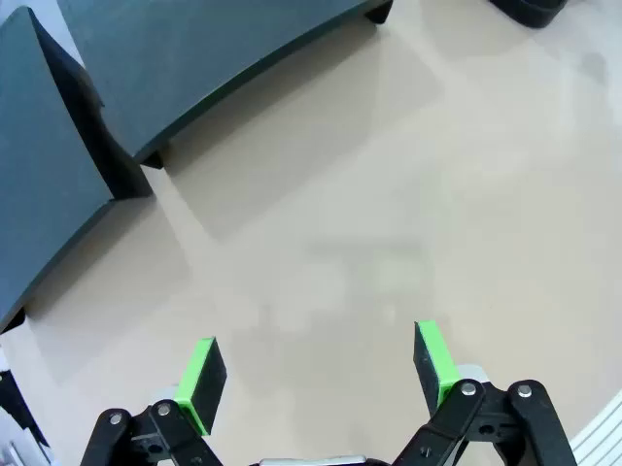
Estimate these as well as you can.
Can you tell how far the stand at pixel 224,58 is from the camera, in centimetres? 19.9 cm
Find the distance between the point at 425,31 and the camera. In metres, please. 0.255 m
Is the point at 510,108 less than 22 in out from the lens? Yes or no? yes
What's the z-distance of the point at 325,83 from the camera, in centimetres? 26.3 cm
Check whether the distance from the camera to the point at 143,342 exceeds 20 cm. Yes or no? yes
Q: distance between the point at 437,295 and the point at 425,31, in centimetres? 21.8 cm
